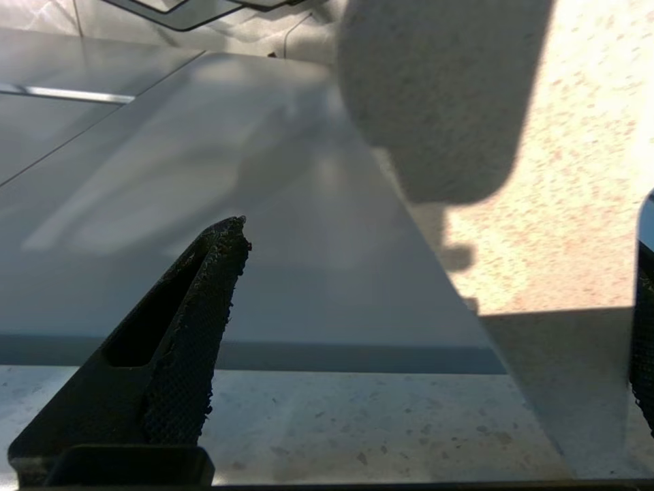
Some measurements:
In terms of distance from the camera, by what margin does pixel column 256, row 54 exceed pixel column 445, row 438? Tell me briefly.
That's about 26.3 in.

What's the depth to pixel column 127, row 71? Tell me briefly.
Around 22.5 in.

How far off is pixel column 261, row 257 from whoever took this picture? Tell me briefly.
Around 9.7 in.

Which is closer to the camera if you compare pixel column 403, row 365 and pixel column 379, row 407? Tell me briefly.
Pixel column 379, row 407, by the look of it.

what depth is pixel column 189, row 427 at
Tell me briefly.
Depth: 3.4 in.

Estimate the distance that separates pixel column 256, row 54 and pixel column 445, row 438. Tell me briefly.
About 31.3 in, straight-line.

